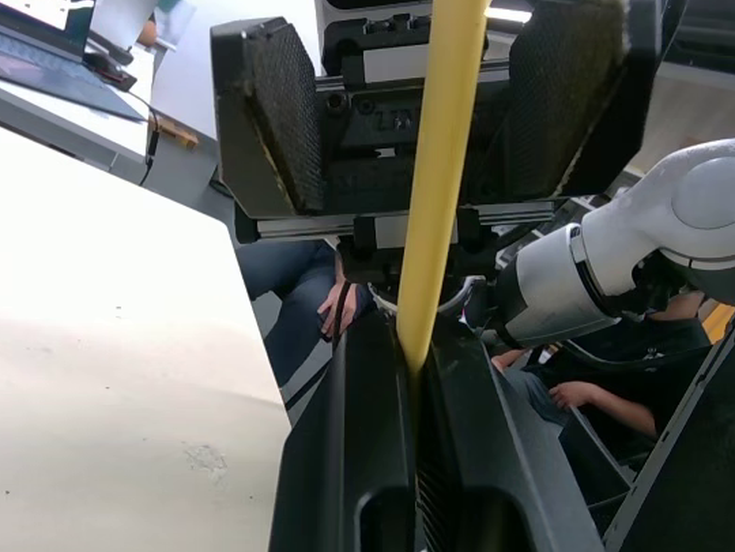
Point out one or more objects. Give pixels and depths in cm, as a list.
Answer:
- yellow strap [449, 153]: 6.4 cm

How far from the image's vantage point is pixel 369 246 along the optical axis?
0.131 metres

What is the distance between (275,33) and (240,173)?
0.020 meters

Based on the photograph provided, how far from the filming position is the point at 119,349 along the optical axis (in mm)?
355

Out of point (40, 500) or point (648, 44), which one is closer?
point (648, 44)

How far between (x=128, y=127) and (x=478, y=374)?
0.946 meters

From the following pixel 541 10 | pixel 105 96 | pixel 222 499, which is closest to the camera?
pixel 541 10

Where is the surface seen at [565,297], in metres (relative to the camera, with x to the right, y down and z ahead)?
(0.108, 0.012, 0.292)

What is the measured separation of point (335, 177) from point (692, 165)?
0.204m

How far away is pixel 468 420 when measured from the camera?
6.4cm

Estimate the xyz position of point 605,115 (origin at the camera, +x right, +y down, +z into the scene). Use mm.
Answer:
(30, -21, 68)

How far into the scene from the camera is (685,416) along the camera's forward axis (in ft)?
0.767

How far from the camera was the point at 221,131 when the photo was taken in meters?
0.070

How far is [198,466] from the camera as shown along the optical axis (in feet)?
1.003

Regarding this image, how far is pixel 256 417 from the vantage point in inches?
15.04

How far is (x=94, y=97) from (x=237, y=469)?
791 mm

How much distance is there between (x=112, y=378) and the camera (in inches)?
12.82

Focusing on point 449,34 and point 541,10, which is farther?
point 541,10
